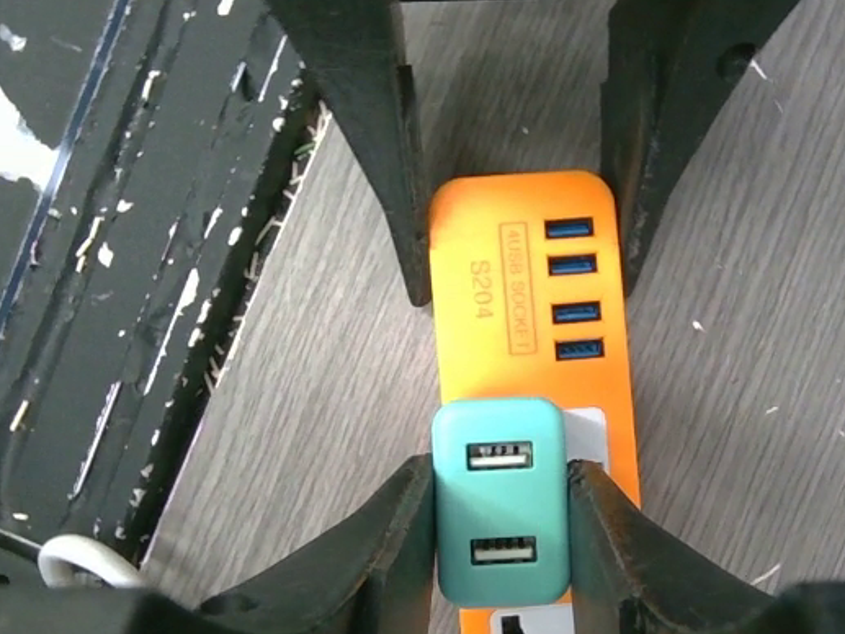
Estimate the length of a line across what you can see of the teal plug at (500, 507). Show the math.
Real span ≈ 3.9 cm
Opposite edges: (497, 399), (504, 604)
Span in the image = √((504 − 497)² + (604 − 399)²) = 205 px
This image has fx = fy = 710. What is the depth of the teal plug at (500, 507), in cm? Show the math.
Distance = focal length × real span ÷ span in the image = 710 × 3.9 ÷ 205 = 13.5 cm
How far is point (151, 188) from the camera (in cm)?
21.5
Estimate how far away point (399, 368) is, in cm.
21.3
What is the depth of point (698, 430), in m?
0.209
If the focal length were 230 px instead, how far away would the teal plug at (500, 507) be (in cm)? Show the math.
Distance = focal length × real span ÷ span in the image = 230 × 3.9 ÷ 205 = 4.4 cm
